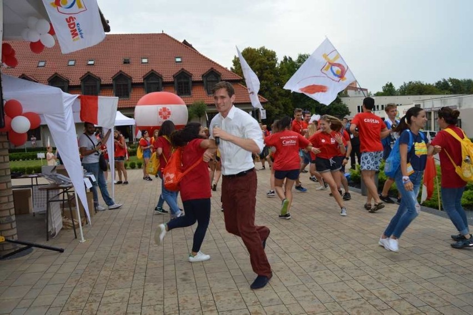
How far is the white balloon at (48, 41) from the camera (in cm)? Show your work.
Edge pixels: (40, 40), (55, 40)
Physical size: about 24.6 cm
Size in the image = 55 - 40 = 15 px
Focal length: about 410 px
Distance from the camera = focal length * physical size / size in the image = 410 * 24.6 / 15 = 672.4 cm
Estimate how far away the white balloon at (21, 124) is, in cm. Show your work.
Edge pixels: (10, 124), (30, 124)
Physical size: about 26.5 cm
Size in the image = 30 - 10 = 20 px
Distance from the camera = focal length * physical size / size in the image = 410 * 26.5 / 20 = 543.2 cm
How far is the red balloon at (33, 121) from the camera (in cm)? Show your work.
Edge pixels: (28, 112), (37, 128)
Physical size: about 25.0 cm
Size in the image = sqrt((37 - 28)^2 + (128 - 112)^2) = 18 px
Distance from the camera = focal length * physical size / size in the image = 410 * 25.0 / 18 = 569.4 cm
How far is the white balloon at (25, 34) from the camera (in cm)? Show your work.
Edge pixels: (26, 27), (26, 41)
Physical size: about 22.0 cm
Size in the image = 41 - 27 = 14 px
Distance from the camera = focal length * physical size / size in the image = 410 * 22.0 / 14 = 644.3 cm
